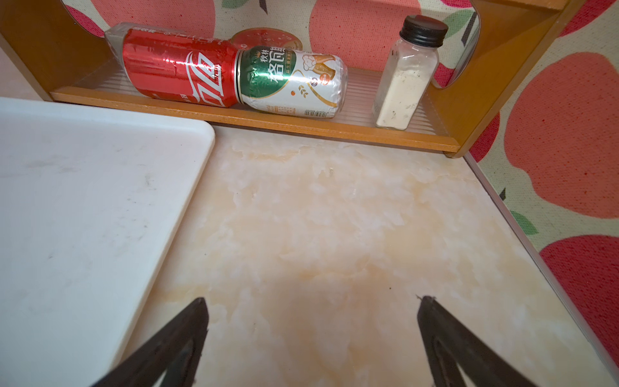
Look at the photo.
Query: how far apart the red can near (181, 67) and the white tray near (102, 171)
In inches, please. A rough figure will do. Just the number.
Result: 5
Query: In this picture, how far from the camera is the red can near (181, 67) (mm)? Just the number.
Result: 227
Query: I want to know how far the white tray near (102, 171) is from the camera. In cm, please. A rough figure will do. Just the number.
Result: 20
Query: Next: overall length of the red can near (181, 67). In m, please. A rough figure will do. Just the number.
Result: 0.12
